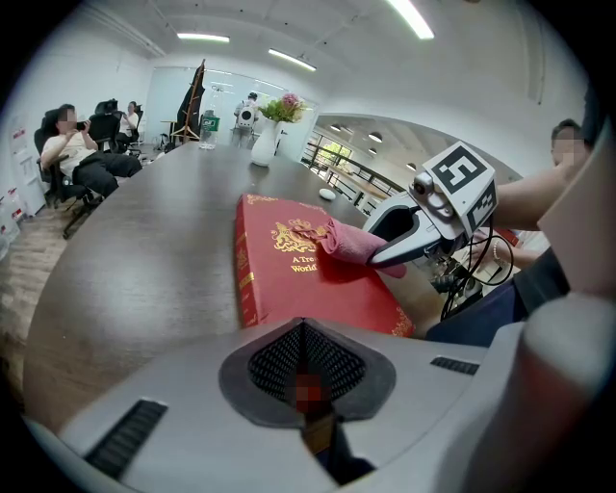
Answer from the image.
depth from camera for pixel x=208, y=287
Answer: 141mm, roughly.
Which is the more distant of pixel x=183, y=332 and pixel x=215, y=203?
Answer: Pixel x=215, y=203 is deeper.
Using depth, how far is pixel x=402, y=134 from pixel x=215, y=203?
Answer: Close to 5518mm.
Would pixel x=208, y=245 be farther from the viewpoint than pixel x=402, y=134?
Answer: nope
